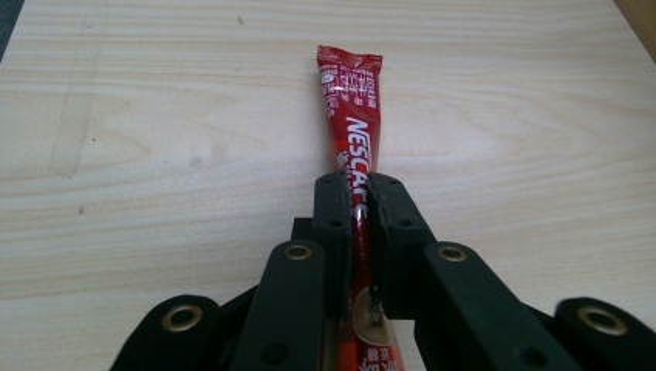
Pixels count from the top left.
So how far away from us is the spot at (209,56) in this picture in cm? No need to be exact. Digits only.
14
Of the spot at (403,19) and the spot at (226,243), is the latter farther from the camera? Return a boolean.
False
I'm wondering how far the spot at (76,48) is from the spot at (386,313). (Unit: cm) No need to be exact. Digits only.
16
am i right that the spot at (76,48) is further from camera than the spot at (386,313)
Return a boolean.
True
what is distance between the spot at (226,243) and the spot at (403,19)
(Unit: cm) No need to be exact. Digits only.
13
